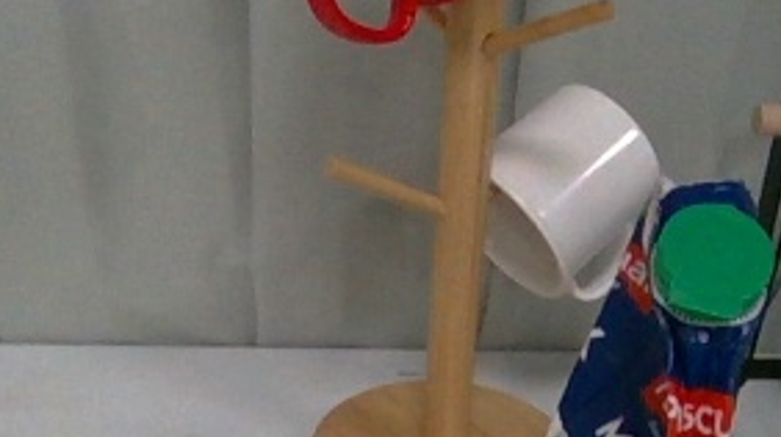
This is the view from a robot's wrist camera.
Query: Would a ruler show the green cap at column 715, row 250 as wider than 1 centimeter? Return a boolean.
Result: true
